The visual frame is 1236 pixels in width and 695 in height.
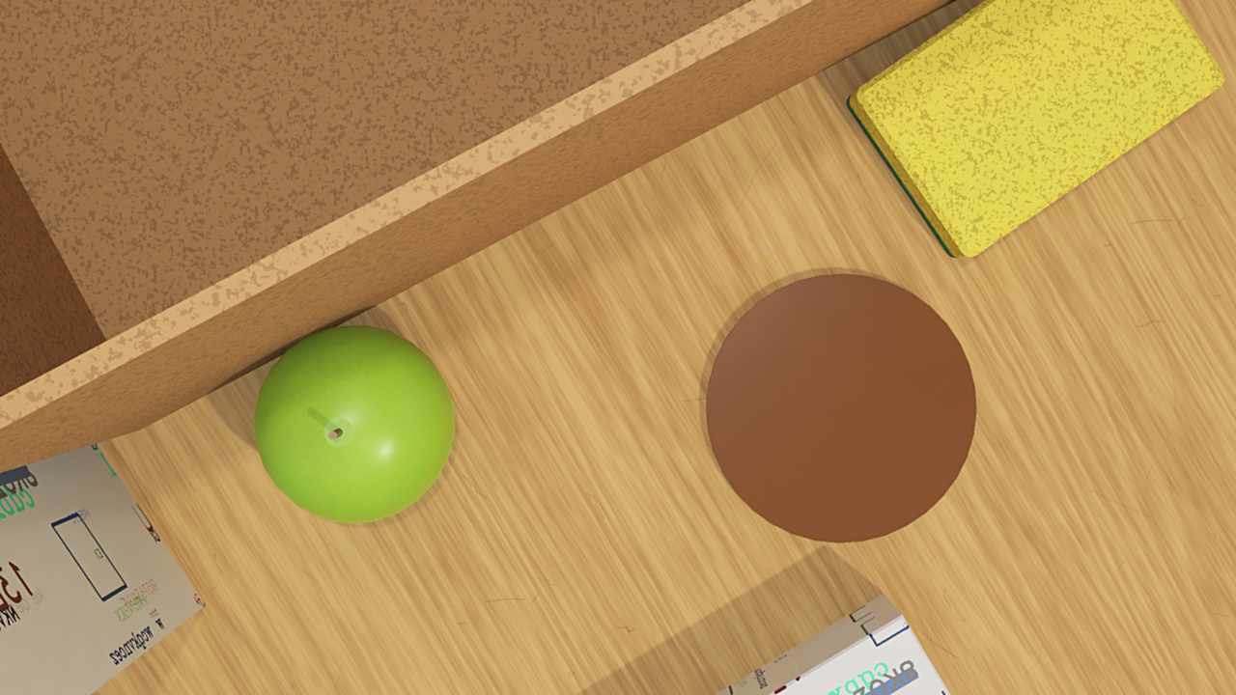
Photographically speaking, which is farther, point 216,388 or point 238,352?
point 216,388

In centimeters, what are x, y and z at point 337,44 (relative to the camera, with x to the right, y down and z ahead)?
(-9.4, -10.1, 52.4)

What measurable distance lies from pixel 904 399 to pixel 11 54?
0.32 m

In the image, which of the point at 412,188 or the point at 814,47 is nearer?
the point at 412,188

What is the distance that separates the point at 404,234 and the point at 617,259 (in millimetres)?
191

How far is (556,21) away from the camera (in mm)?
523

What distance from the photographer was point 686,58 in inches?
12.14

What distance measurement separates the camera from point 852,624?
52.1 centimetres

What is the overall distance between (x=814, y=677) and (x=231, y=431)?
0.21 metres

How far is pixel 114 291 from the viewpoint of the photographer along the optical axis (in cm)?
52.7

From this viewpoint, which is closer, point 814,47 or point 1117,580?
point 814,47

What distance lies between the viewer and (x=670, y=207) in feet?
1.74

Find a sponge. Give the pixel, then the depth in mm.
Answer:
[1027,106], 501 mm

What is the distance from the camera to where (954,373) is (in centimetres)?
52.7

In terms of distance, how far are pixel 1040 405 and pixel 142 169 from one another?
1.028 feet

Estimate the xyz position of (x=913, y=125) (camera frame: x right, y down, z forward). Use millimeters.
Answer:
(95, -71, 502)

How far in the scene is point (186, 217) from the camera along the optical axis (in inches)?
20.72

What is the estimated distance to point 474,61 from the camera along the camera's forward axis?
524 mm
